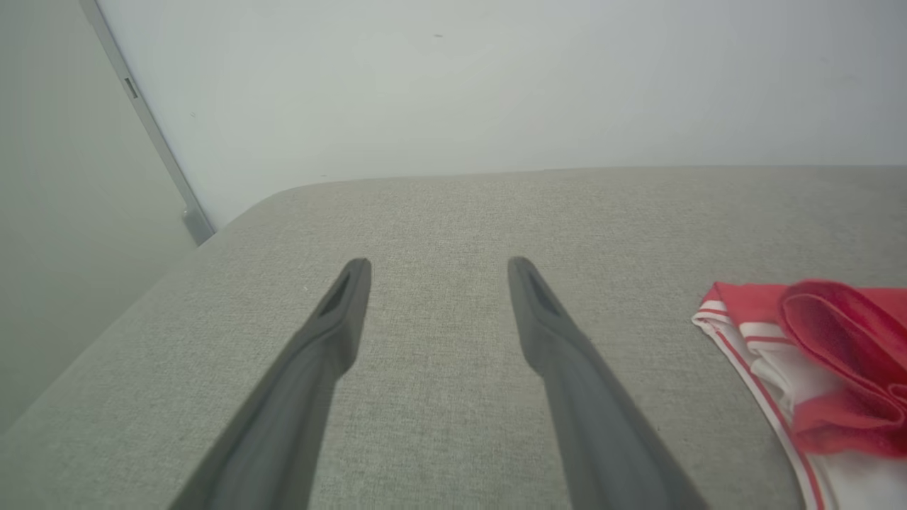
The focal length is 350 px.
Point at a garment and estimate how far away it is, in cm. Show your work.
Location: (815, 367)
Edges: (799, 282), (799, 484)
Span in the image = 484 − 282 = 202 px
Physical span ≈ 9.6 cm
Distance from the camera = focal length × physical span / span in the image = 350 × 9.6 / 202 = 16.6 cm
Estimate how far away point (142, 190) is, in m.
0.687
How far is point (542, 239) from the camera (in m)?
0.311
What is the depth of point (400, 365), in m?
0.221
